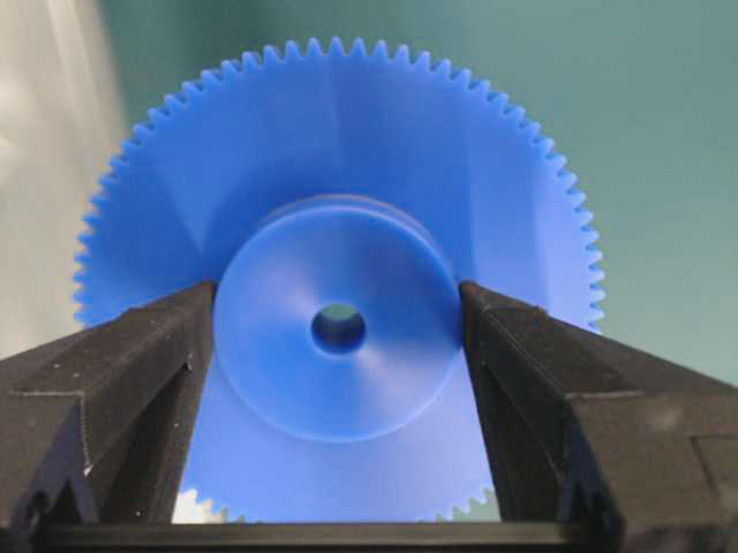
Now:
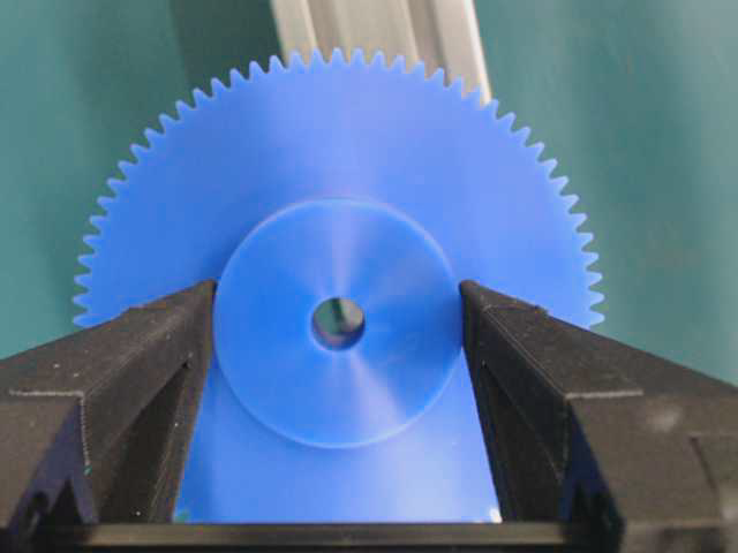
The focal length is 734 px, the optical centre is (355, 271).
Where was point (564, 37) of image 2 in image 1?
out of view
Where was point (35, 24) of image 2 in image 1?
out of view
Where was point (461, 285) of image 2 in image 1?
moved
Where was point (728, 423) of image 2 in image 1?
on the gripper
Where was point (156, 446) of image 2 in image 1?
on the gripper
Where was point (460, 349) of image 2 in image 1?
moved
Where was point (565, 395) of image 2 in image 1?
on the gripper
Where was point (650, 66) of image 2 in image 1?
out of view
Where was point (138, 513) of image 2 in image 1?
on the gripper
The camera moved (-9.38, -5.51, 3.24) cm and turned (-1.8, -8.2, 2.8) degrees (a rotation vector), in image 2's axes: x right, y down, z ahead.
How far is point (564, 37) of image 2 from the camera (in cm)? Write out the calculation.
Match in image 1: out of view, so can't triangulate
Estimated depth ≈ 22.6 cm
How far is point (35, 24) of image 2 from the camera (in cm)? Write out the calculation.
Match in image 1: out of view, so can't triangulate
Estimated depth ≈ 25.4 cm
